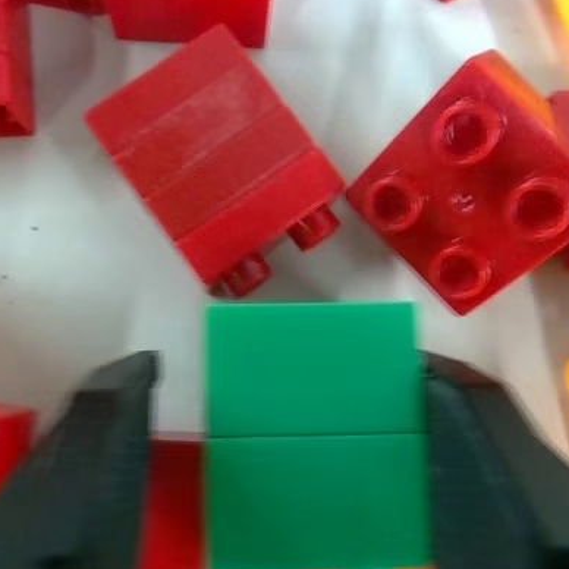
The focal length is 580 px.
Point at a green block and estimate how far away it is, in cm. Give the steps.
Pixel: (292, 368)
Endpoints: (206, 371), (422, 365)
Span in pixels = √((422 - 206)² + (371 - 365)²) = 216 px
Physical span ≈ 3.4 cm
Depth = focal length × physical span / span in pixels = 580 × 3.4 / 216 = 9.1 cm
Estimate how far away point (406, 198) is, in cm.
10.2
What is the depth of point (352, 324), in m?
0.091
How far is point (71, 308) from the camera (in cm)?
11.6
